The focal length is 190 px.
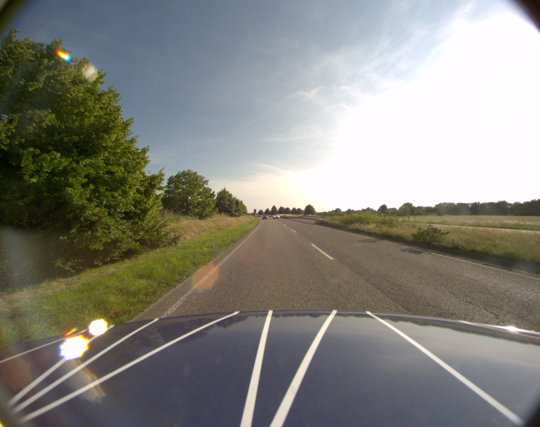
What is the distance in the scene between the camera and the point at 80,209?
17.1 feet

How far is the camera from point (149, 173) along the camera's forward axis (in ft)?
33.1

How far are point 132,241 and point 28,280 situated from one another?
9.78 feet

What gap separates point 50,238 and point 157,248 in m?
3.98

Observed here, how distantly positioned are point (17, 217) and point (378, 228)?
14.5 metres

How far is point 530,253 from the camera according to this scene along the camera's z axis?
521cm

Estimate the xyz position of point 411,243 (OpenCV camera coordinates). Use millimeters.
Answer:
(6016, 1176, 8101)

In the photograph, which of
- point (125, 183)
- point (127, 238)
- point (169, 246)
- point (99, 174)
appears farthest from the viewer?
point (169, 246)

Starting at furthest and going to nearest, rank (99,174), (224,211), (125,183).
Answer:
1. (224,211)
2. (125,183)
3. (99,174)

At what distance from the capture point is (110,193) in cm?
678

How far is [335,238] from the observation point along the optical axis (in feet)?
39.7

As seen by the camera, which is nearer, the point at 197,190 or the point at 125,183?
the point at 125,183

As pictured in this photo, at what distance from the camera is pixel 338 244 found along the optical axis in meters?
9.79

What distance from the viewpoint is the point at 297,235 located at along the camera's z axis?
14.2 m

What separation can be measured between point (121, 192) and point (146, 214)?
1.92m

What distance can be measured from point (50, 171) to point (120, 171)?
6.98 feet

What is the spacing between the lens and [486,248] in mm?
6052

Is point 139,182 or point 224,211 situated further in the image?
point 224,211

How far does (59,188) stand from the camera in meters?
5.22

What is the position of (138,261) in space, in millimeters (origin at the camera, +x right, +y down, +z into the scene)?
(-4934, 1725, 7058)

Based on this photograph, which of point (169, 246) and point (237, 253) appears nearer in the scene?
point (237, 253)

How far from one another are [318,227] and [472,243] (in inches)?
567

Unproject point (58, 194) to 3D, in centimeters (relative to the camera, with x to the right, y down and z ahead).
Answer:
(-641, -64, 572)
